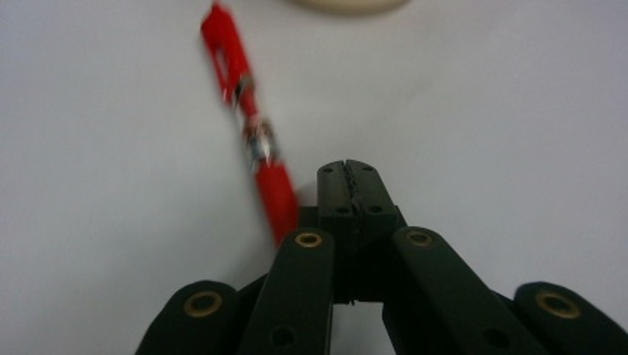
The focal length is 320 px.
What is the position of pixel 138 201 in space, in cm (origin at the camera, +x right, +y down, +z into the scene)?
(-6.2, 0.8, 11.3)

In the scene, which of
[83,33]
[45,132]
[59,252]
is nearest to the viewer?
[59,252]

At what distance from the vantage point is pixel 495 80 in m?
0.156

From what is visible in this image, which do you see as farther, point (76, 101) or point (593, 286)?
point (76, 101)

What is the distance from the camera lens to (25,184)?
4.45 inches

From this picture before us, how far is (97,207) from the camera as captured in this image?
0.111 m

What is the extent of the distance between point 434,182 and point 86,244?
12.5cm

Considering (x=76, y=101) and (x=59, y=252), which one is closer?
(x=59, y=252)

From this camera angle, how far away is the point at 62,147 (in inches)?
4.76

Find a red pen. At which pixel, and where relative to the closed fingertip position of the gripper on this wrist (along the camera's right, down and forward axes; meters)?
[248, 126], offset (-0.035, -0.028, 0.012)

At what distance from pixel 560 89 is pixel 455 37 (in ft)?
0.186

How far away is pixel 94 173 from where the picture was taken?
0.383 feet

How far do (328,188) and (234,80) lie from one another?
7.3cm

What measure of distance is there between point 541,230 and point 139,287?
0.142 m

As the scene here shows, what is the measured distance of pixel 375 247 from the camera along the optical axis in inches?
3.07

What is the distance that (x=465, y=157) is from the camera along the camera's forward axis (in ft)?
0.434

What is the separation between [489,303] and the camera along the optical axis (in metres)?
0.054

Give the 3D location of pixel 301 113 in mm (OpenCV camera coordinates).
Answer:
(-5, -28, 137)
